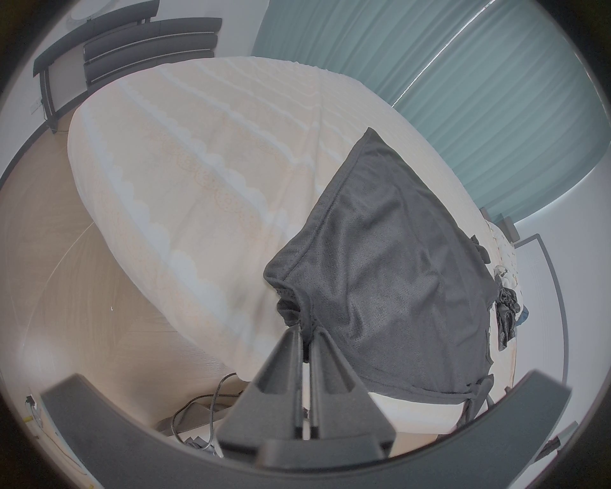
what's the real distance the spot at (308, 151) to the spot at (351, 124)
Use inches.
It comes to 8.0 in.
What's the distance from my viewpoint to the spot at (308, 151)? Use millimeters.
Looks like 184 mm.
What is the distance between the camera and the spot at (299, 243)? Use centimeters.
12.9 cm.
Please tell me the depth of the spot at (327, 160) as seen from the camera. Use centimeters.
Looks like 19.9 cm.
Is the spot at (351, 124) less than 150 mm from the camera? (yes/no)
No
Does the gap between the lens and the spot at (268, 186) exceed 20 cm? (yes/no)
No
